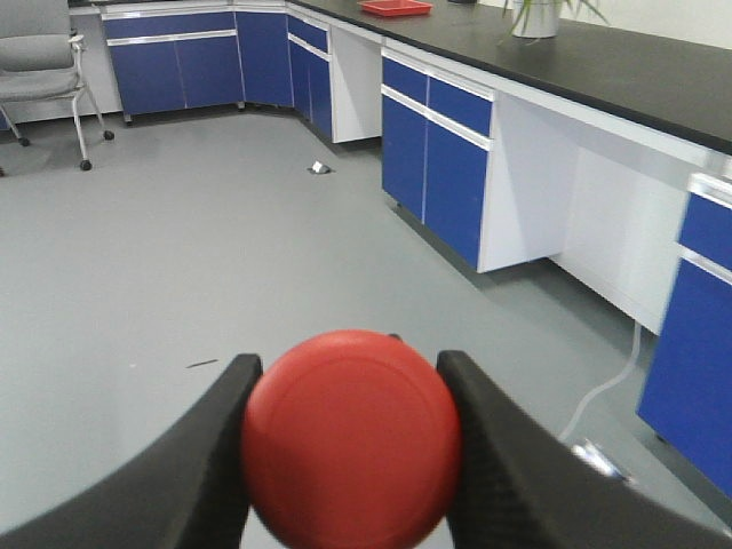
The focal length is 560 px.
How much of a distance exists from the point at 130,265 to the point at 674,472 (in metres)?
1.825

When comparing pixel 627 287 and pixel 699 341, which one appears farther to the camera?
pixel 627 287

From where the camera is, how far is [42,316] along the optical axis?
6.139ft

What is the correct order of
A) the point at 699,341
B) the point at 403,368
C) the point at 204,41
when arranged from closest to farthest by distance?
1. the point at 403,368
2. the point at 699,341
3. the point at 204,41

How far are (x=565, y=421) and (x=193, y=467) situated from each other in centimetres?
150.0

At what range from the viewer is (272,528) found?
0.093 metres

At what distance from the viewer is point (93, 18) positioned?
11.567ft

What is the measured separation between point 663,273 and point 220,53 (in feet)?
9.960

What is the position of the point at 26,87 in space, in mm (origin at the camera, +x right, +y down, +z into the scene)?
(-1672, -830, 2917)

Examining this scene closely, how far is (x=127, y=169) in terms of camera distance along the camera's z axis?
3.020 meters

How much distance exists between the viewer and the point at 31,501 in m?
1.260

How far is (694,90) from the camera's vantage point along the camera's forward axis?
4.029ft

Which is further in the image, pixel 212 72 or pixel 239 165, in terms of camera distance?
pixel 212 72

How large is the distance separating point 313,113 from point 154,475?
11.138ft

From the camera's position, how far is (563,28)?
1.949 meters

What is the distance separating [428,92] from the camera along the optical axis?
195.4 cm

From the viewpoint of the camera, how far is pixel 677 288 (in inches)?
45.02

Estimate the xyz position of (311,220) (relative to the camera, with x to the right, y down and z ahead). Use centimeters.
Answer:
(-18.0, -12.6, 241.4)

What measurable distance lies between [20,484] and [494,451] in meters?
1.538

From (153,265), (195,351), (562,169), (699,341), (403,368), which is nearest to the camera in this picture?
(403,368)

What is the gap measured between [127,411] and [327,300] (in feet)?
2.285

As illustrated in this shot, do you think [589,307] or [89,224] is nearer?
[589,307]

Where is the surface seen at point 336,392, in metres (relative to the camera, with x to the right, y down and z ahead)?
(-0.003, 0.024, 0.096)
